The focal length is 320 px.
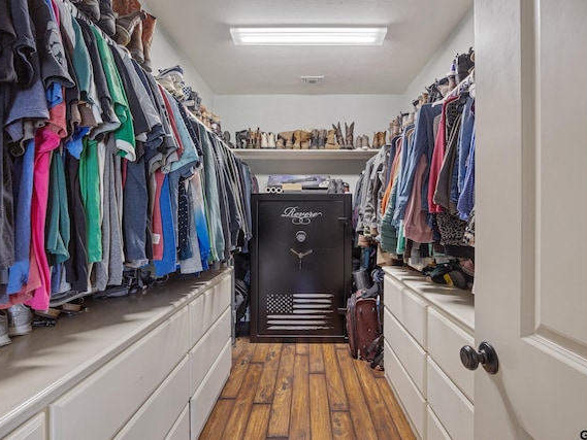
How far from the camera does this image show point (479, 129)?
701 millimetres

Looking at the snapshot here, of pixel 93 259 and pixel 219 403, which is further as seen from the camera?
pixel 219 403

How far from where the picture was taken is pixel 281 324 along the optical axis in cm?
294

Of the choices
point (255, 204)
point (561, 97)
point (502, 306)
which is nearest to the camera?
point (561, 97)

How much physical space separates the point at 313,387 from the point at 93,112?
6.57 ft

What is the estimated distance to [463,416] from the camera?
108 centimetres

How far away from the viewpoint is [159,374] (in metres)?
1.14

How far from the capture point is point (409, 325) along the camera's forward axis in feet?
5.51

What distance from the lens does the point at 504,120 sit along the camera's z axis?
590 millimetres

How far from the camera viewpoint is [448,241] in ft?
4.39

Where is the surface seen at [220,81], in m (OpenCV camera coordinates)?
(-0.73, -1.38, 3.20)

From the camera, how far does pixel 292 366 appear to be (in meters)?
2.45

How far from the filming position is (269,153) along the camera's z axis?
3.23 metres

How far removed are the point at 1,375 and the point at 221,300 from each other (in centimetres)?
137

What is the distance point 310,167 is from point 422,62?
1.46 meters

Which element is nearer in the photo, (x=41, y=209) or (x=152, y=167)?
(x=41, y=209)

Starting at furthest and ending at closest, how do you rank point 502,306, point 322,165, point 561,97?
point 322,165, point 502,306, point 561,97

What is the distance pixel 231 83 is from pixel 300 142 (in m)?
0.92

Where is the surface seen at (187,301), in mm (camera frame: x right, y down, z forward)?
(-478, 368, 1454)

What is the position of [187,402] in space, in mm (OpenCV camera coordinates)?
(-466, 802, 1415)

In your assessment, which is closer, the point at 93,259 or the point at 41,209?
the point at 41,209

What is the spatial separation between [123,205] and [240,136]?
7.68ft

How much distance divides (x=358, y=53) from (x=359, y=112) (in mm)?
961
